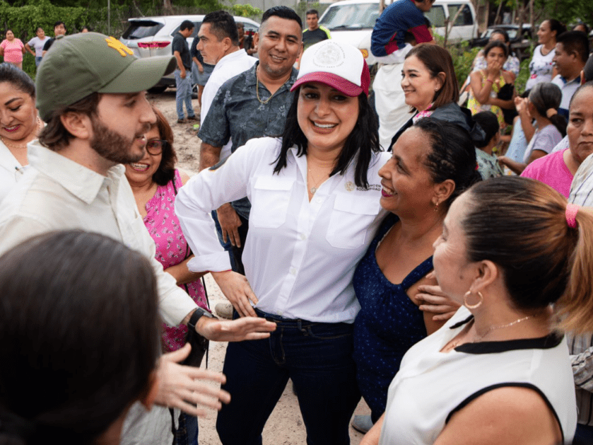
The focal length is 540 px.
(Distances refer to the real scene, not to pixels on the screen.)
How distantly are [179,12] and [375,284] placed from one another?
22676 millimetres

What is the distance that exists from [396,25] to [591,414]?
4.35 m

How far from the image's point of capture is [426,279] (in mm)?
2026

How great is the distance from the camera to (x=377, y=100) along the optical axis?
5754 mm

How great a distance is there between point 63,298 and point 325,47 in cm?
168

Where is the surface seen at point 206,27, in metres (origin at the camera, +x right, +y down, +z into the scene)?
(-0.95, -2.08, 5.78)

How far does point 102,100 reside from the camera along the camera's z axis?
1.76 metres

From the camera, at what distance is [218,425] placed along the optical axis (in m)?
2.45

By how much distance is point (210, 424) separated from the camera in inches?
131

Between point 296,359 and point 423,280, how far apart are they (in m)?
0.64

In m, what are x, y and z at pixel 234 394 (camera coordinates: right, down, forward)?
(-0.27, 0.75, 2.35)

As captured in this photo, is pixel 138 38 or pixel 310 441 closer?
pixel 310 441

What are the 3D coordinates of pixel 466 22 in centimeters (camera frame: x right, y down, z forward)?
(443, -518, 1399)

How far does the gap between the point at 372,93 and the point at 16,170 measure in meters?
4.65

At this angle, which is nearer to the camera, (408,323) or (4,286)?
(4,286)

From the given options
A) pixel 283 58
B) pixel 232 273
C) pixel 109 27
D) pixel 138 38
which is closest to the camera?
pixel 232 273

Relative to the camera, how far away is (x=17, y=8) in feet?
62.3

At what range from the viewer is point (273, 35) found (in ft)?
12.9

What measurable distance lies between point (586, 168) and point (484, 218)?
130cm

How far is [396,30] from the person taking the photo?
5478 millimetres

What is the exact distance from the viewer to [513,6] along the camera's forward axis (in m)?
15.0

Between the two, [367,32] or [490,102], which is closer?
[490,102]

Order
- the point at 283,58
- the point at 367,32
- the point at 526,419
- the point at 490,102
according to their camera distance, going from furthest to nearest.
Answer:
the point at 367,32
the point at 490,102
the point at 283,58
the point at 526,419
